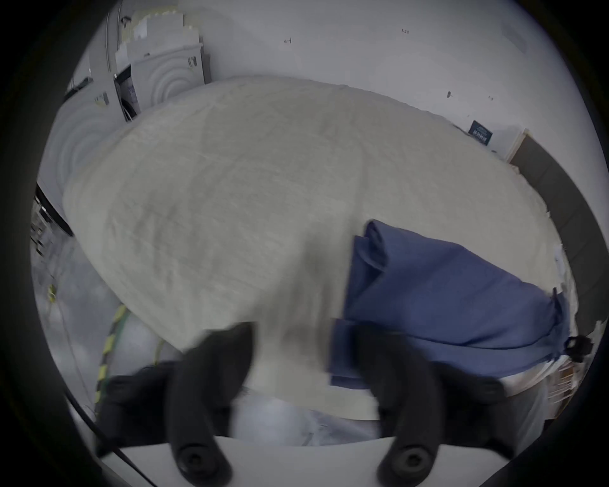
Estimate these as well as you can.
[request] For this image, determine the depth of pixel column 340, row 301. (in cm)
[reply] 13.5 cm.
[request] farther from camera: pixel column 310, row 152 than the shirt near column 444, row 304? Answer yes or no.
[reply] Yes.
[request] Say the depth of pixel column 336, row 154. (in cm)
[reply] 23.5 cm.
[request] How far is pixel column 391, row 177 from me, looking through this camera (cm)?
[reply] 22.1 cm.
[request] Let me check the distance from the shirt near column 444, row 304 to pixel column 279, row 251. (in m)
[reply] 0.164 m.
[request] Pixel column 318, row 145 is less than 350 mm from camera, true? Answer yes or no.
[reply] Yes.
